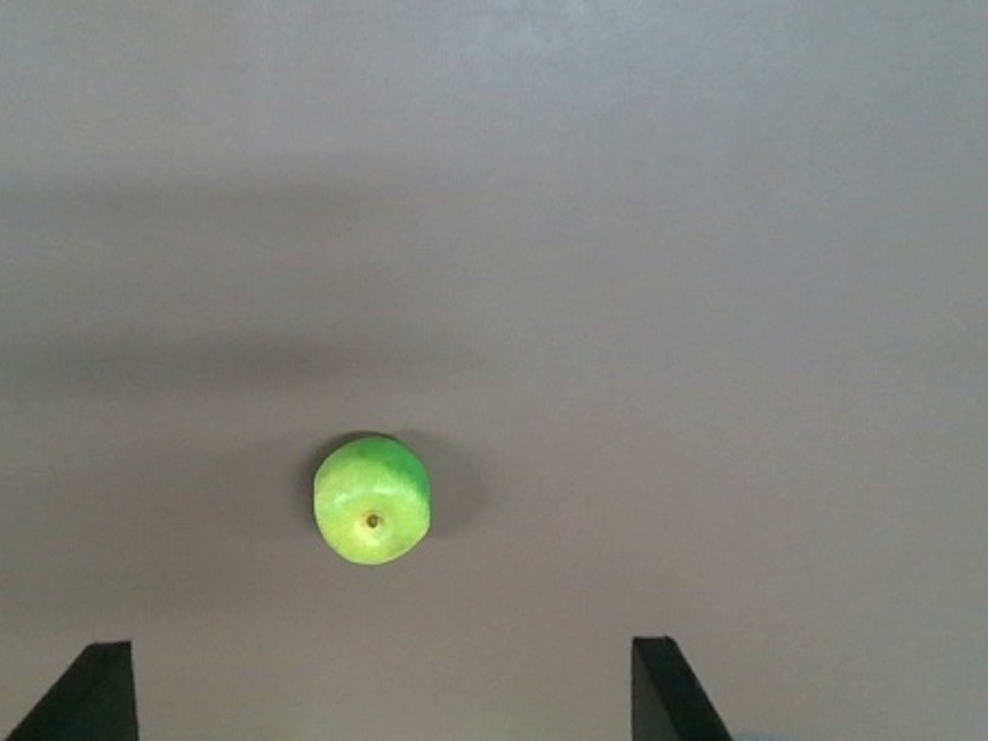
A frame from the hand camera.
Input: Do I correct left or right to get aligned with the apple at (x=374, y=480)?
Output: Left.
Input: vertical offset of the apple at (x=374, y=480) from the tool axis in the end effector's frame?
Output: Down by 68 millimeters.
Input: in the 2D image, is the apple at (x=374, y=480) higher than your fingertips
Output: Yes.
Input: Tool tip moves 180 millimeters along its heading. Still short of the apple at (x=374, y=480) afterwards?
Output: Yes.
